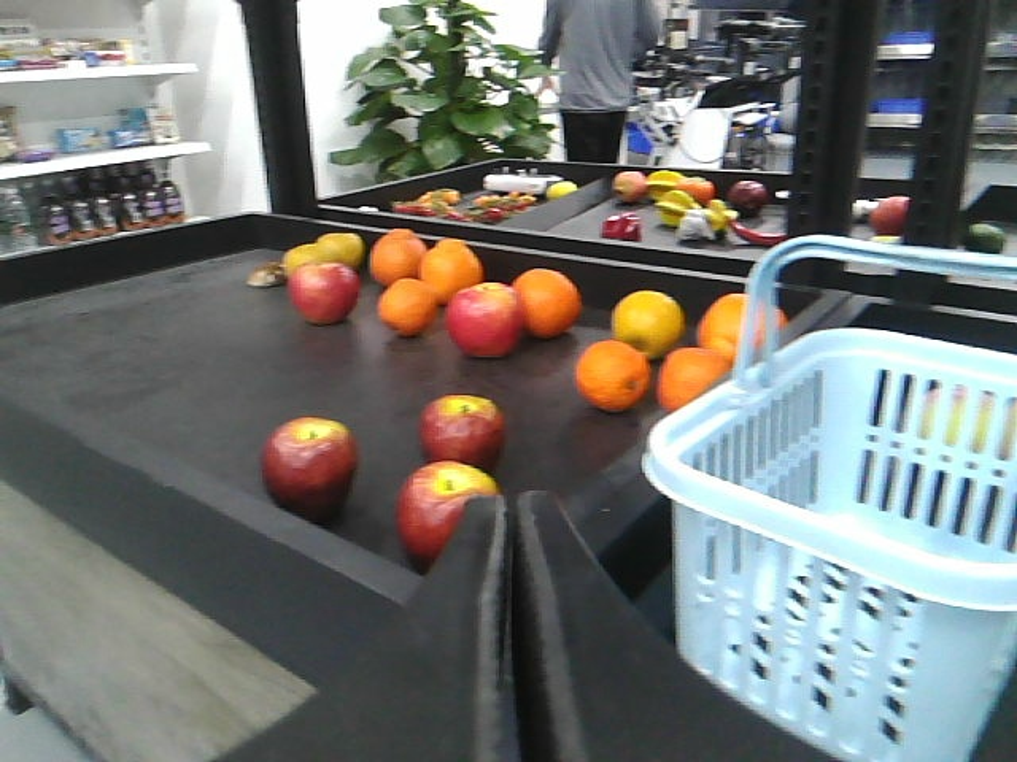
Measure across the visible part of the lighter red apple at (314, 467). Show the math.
Actual size ≈ 7.4 cm
Edges: (262, 450), (352, 480)
Apparent size = √((352 − 262)² + (480 − 450)²) = 95 px
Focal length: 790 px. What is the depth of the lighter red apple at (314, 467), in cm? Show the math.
Depth = focal length × actual size ÷ apparent size = 790 × 7.4 ÷ 95 = 61.5 cm
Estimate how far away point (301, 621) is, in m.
0.509
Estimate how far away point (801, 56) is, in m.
0.917
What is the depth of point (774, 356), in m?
0.517
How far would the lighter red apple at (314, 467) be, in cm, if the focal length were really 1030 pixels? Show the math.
Depth = focal length × actual size ÷ apparent size = 1030 × 7.4 ÷ 95 = 80.2 cm
